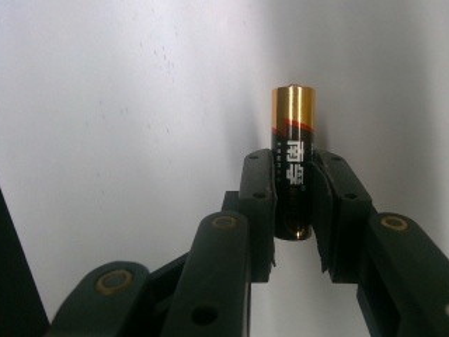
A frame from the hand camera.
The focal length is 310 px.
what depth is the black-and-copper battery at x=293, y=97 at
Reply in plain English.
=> The black-and-copper battery at x=293, y=97 sits 0.08 meters from the camera.
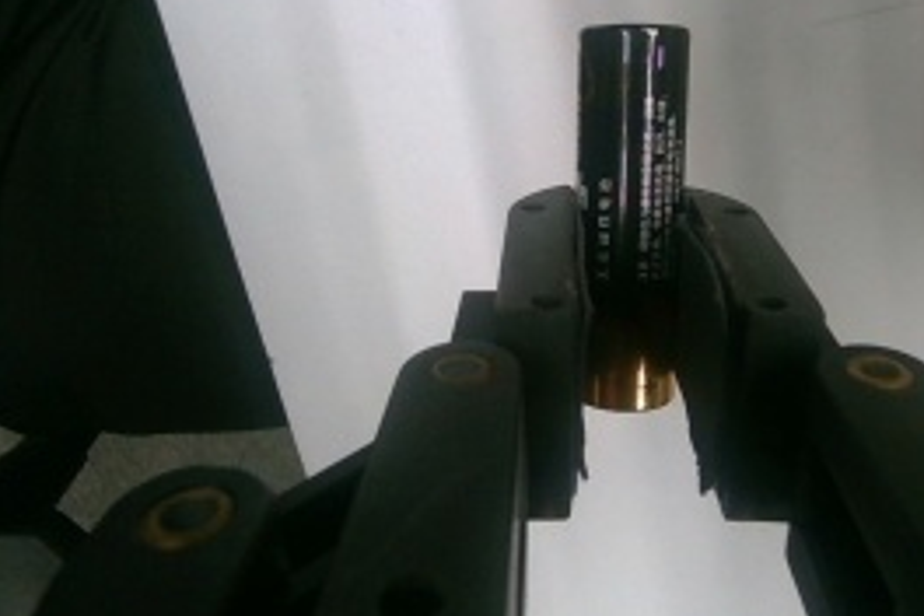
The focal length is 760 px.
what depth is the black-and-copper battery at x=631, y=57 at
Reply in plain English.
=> The black-and-copper battery at x=631, y=57 sits 0.10 meters from the camera.
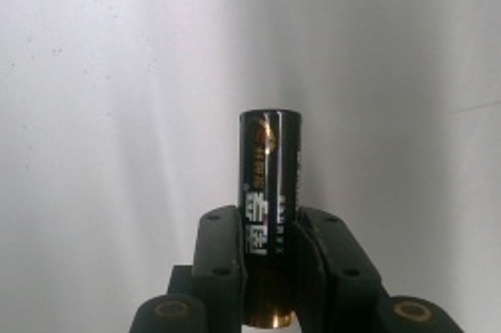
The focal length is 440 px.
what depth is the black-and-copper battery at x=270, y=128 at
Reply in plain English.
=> The black-and-copper battery at x=270, y=128 sits 0.09 meters from the camera.
